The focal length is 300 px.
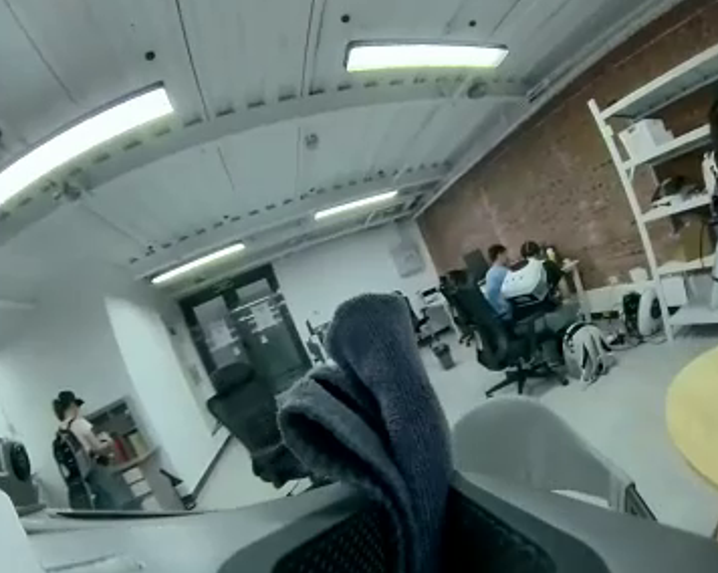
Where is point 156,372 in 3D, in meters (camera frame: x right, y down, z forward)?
(-2.452, 0.943, 3.373)

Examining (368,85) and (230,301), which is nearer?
(368,85)

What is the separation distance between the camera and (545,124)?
2759 millimetres

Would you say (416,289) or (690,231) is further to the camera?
(416,289)

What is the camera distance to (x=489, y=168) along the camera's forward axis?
380.9cm

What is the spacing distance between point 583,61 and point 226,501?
5166 millimetres

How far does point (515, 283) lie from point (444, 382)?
5.215 ft

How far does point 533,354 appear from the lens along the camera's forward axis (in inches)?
76.87

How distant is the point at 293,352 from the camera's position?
4.90m

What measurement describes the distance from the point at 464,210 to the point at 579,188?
209.0 centimetres

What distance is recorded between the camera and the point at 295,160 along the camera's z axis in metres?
3.23

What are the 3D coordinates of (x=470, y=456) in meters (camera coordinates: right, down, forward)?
(0.260, 0.413, 0.634)

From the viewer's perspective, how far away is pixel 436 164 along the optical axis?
182.37 inches

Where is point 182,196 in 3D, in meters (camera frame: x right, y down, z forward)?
(-1.763, -0.902, 2.941)

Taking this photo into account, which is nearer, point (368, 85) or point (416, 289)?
point (368, 85)

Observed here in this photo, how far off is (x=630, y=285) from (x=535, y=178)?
1.63 m

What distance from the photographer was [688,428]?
284 millimetres

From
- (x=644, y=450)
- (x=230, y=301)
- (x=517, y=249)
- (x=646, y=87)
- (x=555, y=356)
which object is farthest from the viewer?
(x=230, y=301)

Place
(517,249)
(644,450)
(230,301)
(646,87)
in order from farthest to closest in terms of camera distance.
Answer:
(230,301)
(517,249)
(646,87)
(644,450)

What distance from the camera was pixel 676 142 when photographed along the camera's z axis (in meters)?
1.22

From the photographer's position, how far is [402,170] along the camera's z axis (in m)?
4.35

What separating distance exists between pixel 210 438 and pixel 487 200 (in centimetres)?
515.2

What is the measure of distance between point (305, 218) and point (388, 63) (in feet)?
10.62
